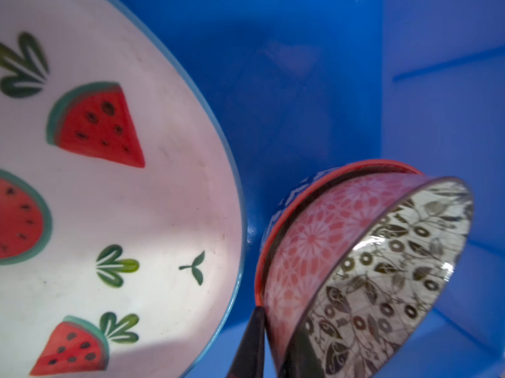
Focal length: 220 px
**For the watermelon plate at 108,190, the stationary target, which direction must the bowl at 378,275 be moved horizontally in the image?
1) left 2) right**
1

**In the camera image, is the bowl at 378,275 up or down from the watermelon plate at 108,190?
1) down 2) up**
1

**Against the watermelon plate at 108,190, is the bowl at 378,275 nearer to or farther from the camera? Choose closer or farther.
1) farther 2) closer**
1

